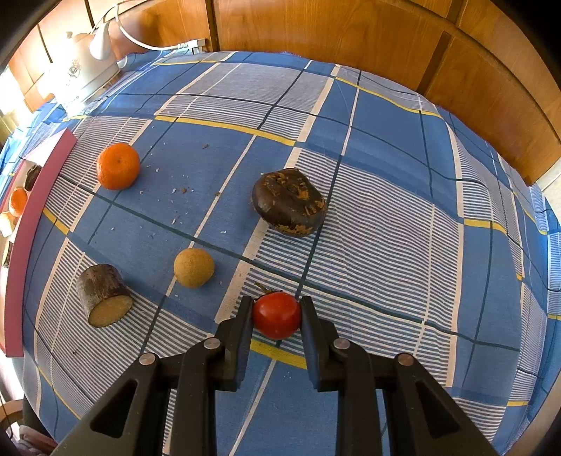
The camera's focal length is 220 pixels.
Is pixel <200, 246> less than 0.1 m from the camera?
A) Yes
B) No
B)
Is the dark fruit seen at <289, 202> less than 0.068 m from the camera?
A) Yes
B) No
B)
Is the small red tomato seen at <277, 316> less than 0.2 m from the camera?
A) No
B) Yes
B)
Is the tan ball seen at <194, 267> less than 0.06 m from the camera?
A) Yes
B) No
B)
